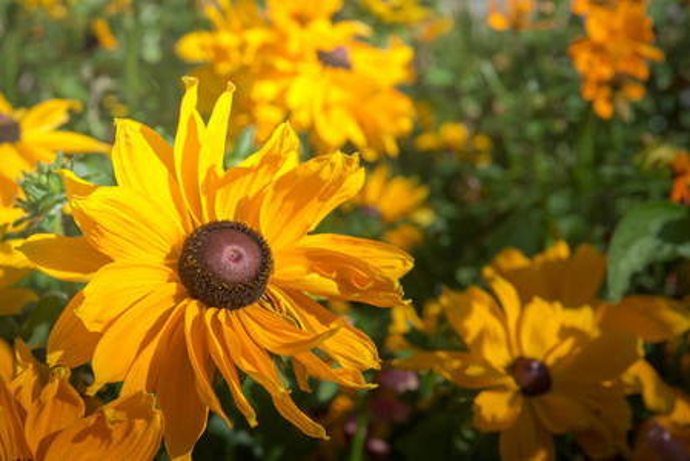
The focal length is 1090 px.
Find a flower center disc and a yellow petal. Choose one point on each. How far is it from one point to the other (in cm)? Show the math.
Flower center disc: at (226, 265), depth ~ 25.3 cm
Yellow petal: at (189, 149), depth ~ 26.0 cm
Difference across the image ~ 2.9 cm
Depth difference = 26.0 - 25.3 = 0.7 cm
Straight-line distance = sqrt(difference across the image**2 + depth difference**2) = sqrt(2.9**2 + 0.7**2) = 3.0 cm
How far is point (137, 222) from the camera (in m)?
0.245
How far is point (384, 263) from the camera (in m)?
0.258
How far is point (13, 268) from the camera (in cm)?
25.8
